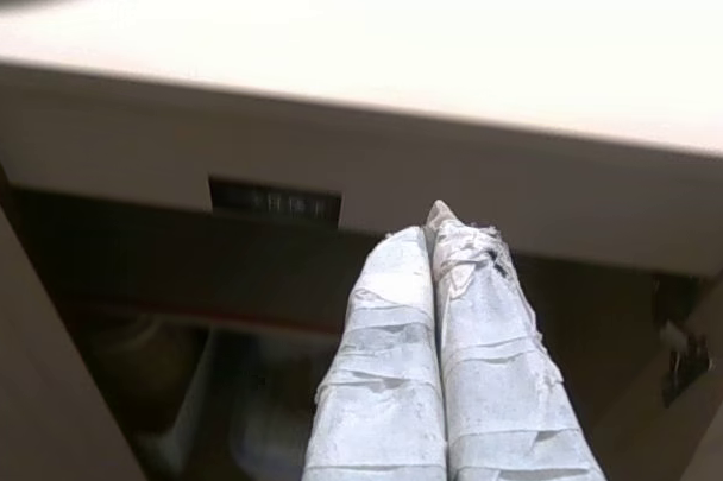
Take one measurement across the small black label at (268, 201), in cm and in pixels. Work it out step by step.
Physical size ≈ 6.5 cm
Edge pixels: (211, 194), (340, 211)
Size in pixels = √((340 − 211)² + (211 − 194)²) = 130 px
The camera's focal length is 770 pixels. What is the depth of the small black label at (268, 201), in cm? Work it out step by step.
Depth = focal length × physical size / size in pixels = 770 × 6.5 / 130 = 38.5 cm
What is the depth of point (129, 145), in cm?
35.4
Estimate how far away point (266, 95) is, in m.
0.316
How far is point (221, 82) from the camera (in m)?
0.316
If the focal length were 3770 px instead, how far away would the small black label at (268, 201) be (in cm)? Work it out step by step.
Depth = focal length × physical size / size in pixels = 3770 × 6.5 / 130 = 188.5 cm
